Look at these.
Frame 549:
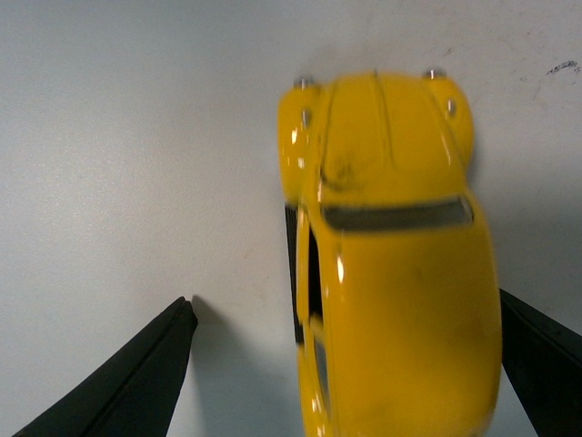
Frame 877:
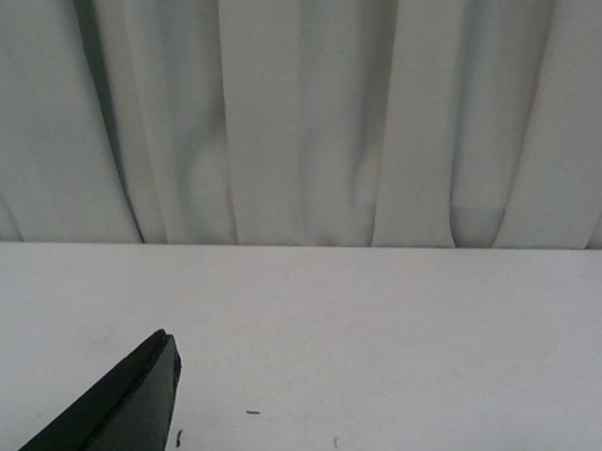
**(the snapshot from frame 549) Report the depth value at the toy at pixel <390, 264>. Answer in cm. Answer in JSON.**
{"value_cm": 6.8}

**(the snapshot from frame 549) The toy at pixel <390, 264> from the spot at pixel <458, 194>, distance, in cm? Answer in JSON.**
{"value_cm": 2.3}

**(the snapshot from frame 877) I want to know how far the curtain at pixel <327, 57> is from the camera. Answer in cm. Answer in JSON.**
{"value_cm": 44.5}

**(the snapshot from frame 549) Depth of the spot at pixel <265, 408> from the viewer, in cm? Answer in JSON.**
{"value_cm": 10.6}

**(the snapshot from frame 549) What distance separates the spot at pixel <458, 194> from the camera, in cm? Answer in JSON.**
{"value_cm": 7.6}

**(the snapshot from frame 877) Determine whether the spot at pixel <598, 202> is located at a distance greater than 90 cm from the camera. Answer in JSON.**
{"value": false}

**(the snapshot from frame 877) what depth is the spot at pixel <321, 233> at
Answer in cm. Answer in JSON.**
{"value_cm": 57.3}

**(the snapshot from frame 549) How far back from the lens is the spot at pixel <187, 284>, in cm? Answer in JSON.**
{"value_cm": 10.4}

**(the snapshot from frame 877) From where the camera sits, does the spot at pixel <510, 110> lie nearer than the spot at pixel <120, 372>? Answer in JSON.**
{"value": false}

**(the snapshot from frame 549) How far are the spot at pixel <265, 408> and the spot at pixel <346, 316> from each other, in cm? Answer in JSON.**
{"value_cm": 5.6}

